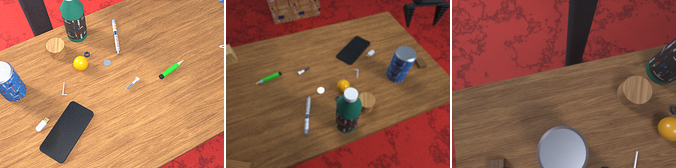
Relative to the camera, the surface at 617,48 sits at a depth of 43.9 inches.
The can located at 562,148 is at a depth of 9.0 inches.
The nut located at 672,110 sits 14.2 inches from the camera.
